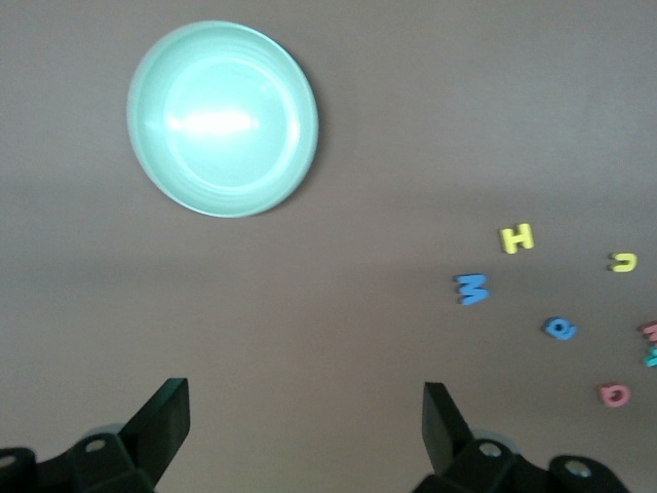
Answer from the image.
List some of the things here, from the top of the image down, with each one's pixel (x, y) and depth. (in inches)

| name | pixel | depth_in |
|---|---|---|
| light turquoise plate | [221, 117] | 17.3 |
| yellow letter | [524, 236] | 18.4 |
| yellow letter | [626, 261] | 18.9 |
| blue letter | [471, 290] | 19.1 |
| blue letter | [557, 328] | 19.7 |
| pink letter | [613, 394] | 20.6 |

